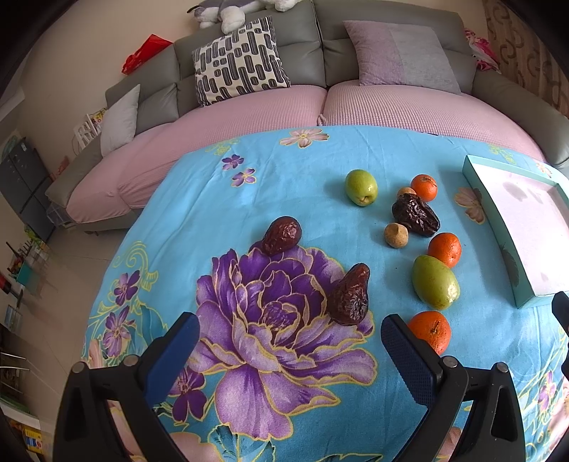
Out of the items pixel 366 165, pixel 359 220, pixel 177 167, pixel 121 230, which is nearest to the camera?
pixel 359 220

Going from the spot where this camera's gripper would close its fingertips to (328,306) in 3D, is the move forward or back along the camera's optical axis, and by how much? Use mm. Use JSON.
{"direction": "forward", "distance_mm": 34}

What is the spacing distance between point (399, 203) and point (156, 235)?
1.039 feet

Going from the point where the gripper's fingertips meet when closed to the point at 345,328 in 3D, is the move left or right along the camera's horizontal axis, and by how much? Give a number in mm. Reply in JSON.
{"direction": "right", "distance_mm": 48}

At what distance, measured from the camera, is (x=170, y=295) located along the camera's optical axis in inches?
8.43

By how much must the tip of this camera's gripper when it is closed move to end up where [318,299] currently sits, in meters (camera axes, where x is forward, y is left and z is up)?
(0.057, -0.027, -0.008)

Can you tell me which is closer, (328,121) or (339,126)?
(339,126)

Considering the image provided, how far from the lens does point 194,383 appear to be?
154 mm

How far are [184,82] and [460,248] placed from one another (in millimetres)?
1329

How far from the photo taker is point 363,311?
0.16 meters

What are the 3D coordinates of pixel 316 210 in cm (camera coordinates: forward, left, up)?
(25.2, -3.3, 4.7)

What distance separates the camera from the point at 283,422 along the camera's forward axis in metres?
0.13

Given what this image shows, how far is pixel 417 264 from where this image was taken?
16.5 cm

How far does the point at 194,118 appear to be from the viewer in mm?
643

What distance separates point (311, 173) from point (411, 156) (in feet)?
0.55

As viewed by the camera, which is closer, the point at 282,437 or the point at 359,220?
the point at 282,437

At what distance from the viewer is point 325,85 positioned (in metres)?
0.75

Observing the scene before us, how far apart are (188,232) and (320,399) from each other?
24.5 centimetres

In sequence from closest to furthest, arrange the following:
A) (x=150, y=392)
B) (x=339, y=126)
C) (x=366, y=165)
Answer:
(x=150, y=392) → (x=366, y=165) → (x=339, y=126)

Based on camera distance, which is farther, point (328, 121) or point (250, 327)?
point (328, 121)

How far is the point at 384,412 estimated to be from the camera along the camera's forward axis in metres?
0.12

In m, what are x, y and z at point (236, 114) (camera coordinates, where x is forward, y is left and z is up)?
(0.548, 0.156, 0.407)

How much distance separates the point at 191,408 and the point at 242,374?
61mm

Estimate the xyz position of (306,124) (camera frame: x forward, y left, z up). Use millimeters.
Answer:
(468, -45, 309)

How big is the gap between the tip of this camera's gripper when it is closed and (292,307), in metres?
0.06

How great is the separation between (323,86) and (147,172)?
79.3cm

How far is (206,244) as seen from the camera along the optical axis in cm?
24.7
